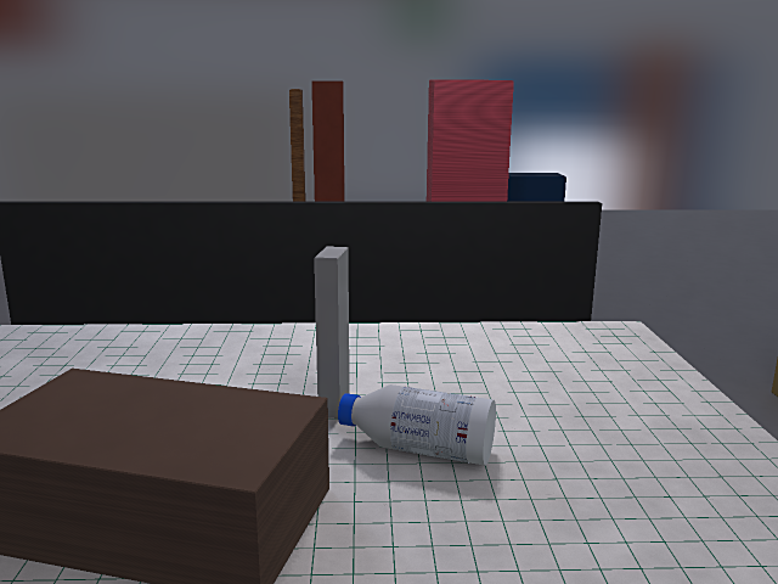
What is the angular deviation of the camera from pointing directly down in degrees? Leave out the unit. 73
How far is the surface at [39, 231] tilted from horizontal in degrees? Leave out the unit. 90
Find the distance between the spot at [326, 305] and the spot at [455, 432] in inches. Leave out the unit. 7.0
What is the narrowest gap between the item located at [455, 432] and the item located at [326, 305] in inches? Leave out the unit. 1.0
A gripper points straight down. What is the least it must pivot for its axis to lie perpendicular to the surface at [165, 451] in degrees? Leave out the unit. 0
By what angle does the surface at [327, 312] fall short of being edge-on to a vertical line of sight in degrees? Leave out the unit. 0
